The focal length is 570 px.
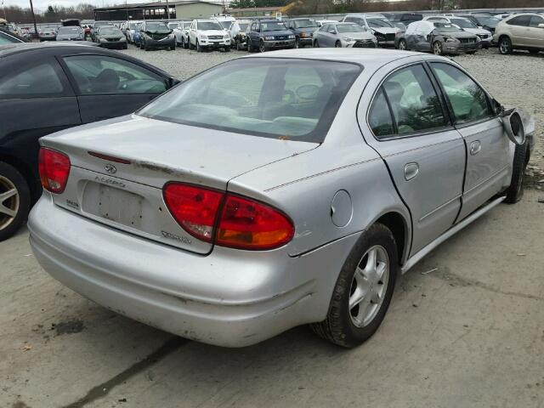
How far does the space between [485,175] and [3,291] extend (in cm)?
353

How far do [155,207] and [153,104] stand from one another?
4.51 feet

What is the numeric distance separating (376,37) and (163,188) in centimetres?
2432

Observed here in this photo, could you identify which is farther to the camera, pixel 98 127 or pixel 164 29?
pixel 164 29

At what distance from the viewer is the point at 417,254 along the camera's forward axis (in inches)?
141

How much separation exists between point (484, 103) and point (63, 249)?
3308mm

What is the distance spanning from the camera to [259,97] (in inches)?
136

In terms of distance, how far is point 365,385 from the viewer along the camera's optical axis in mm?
2814

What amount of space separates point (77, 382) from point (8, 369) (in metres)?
0.41

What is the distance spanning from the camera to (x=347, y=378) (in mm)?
2871

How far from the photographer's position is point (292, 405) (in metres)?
2.67

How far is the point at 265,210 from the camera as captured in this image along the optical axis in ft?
7.85

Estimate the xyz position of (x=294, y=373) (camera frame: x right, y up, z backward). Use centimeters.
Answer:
(12, -87, -292)

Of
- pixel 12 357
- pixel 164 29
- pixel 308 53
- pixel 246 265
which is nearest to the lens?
pixel 246 265

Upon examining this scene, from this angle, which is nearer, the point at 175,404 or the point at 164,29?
the point at 175,404

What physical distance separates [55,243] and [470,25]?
26.0 metres

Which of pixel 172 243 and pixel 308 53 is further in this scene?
pixel 308 53

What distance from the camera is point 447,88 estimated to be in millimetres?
4008

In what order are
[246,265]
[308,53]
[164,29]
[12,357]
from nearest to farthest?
[246,265] → [12,357] → [308,53] → [164,29]

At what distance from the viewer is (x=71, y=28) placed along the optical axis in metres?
43.1

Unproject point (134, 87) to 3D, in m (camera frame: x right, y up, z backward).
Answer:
(-1.36, 1.16, -5.64)

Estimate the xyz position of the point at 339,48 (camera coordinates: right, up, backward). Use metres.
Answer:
(0.50, 1.14, -4.20)

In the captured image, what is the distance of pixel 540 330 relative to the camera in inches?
129
